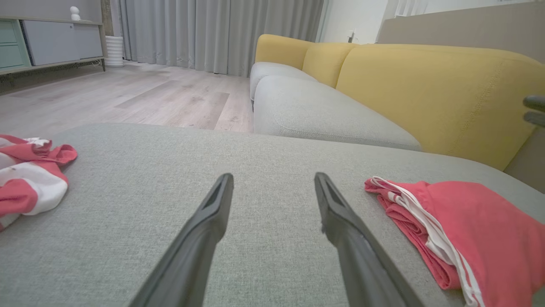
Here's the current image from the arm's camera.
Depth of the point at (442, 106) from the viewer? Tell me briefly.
The point at (442, 106) appears at a camera distance of 71 cm.

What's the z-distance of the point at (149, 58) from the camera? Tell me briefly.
The camera sees the point at (149, 58) at a depth of 324 cm.

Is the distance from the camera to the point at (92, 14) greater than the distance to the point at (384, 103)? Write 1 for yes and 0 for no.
1

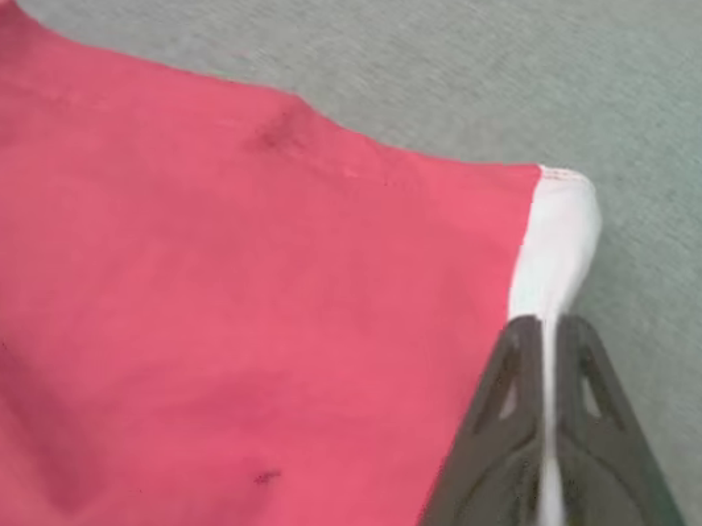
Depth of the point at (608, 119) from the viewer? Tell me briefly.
The point at (608, 119) appears at a camera distance of 19 cm.

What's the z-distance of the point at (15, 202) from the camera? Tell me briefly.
The camera sees the point at (15, 202) at a depth of 14 cm.

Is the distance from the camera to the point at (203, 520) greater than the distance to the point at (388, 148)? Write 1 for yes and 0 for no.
0

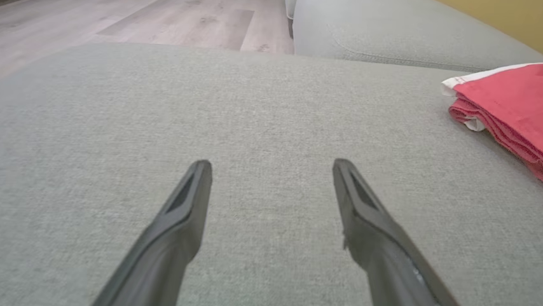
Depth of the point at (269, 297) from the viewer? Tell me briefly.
The point at (269, 297) appears at a camera distance of 15 cm.

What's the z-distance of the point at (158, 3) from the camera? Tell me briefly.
The camera sees the point at (158, 3) at a depth of 217 cm.

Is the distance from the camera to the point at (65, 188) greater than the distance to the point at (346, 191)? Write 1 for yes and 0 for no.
1

